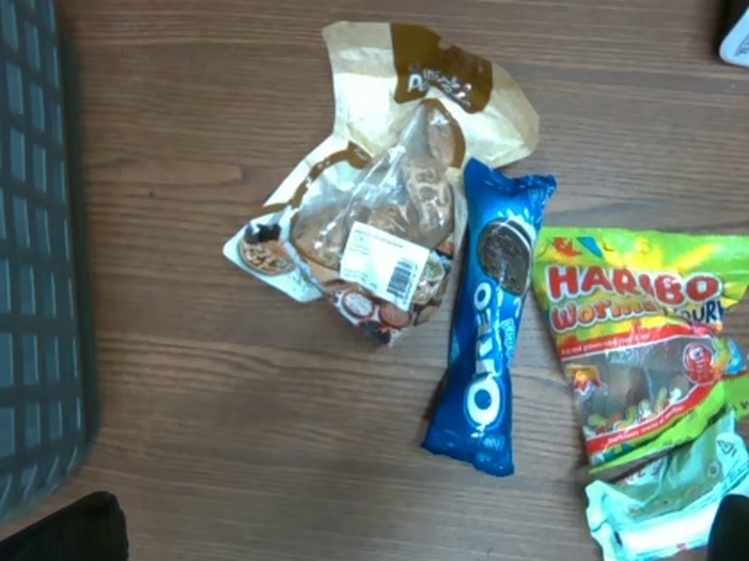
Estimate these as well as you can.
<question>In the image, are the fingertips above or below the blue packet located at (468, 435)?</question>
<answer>In the image, the fingertips are below the blue packet located at (468, 435).</answer>
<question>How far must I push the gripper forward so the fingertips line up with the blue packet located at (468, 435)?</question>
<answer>To be level with the blue packet located at (468, 435), the gripper must still advance 21.7 centimetres.</answer>
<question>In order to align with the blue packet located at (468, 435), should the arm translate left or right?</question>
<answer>Relative to my fingers, the blue packet located at (468, 435) is on my right.</answer>
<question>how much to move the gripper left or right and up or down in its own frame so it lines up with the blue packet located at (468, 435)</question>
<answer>Aligning the claw with the blue packet located at (468, 435) in the gripper's frame takes 3.6 centimetres right and 14.5 centimetres down.</answer>
